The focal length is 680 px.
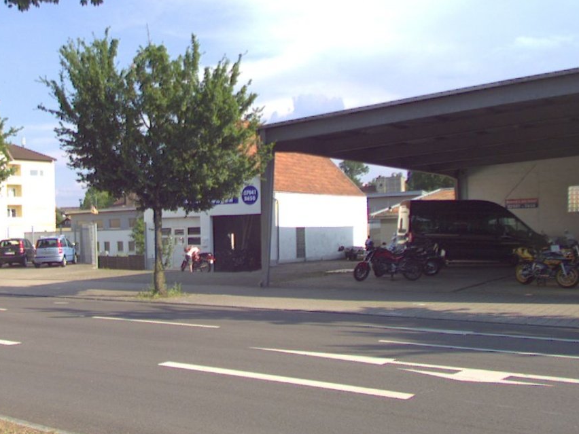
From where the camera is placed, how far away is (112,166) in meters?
19.0

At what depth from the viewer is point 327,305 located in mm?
16455

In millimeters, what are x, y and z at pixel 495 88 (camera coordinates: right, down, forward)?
(4831, -3012, 18173)

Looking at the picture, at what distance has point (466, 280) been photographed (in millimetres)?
22911

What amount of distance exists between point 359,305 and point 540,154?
64.9 ft

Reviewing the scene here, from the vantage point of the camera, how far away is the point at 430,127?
23.0 m

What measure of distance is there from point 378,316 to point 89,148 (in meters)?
9.96

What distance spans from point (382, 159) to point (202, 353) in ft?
64.2

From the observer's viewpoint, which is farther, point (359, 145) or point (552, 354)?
point (359, 145)

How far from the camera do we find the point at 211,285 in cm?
2276

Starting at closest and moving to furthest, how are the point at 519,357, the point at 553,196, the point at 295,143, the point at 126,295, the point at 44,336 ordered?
the point at 519,357 → the point at 44,336 → the point at 126,295 → the point at 295,143 → the point at 553,196

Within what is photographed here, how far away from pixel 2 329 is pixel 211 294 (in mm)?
8149

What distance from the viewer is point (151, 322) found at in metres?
13.0

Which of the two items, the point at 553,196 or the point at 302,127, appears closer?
the point at 302,127

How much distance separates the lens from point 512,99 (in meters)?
18.0

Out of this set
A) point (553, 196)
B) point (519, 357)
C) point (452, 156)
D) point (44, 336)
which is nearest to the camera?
point (519, 357)

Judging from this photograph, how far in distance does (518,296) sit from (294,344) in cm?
890

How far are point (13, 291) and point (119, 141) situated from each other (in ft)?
24.2

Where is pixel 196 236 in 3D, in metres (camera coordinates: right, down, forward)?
(-5.49, 1.11, 39.65)

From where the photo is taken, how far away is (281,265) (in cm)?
3287

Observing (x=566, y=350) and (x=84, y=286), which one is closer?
(x=566, y=350)

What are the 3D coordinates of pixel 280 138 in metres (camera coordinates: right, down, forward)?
(-0.35, -2.28, 20.88)

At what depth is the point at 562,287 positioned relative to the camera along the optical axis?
20.0 meters
